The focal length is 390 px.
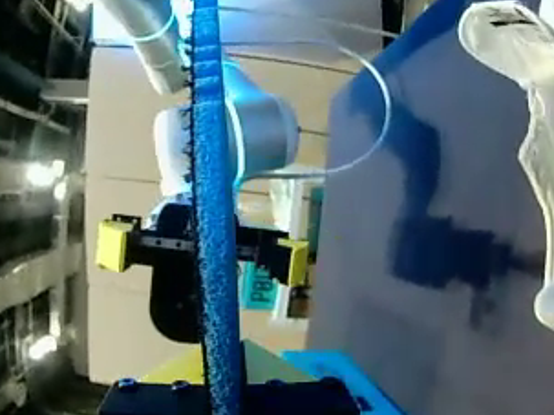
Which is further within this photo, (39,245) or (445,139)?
(39,245)

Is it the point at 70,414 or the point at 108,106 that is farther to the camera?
the point at 70,414

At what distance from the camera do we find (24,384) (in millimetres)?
5307

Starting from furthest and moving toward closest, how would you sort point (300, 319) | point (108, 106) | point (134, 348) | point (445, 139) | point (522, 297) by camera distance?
1. point (134, 348)
2. point (108, 106)
3. point (300, 319)
4. point (445, 139)
5. point (522, 297)

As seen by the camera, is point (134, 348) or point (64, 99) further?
point (64, 99)

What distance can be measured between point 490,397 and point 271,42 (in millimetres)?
2172

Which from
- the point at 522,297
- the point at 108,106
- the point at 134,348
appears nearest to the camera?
the point at 522,297

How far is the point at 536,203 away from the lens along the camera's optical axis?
329 millimetres

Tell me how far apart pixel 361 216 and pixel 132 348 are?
7.470 feet

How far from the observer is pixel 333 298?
919 mm

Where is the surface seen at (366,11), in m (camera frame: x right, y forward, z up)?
(0.627, 2.296, 1.286)

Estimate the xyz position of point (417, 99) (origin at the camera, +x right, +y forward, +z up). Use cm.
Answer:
(23.8, 59.8, 17.6)

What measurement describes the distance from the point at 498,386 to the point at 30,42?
6371 mm

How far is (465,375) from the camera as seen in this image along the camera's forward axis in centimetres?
39.7

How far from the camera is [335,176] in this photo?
3.378 feet

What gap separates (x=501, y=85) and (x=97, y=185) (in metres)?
2.278

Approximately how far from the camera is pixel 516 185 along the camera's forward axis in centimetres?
36.2

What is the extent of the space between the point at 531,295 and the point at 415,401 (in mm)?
258

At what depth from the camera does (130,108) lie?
82.64 inches

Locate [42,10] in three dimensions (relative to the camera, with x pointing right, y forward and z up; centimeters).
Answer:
(-357.2, 463.3, 309.3)

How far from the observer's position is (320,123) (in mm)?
2263

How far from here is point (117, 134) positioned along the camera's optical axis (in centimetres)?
213.1

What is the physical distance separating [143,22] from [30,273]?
6.446m
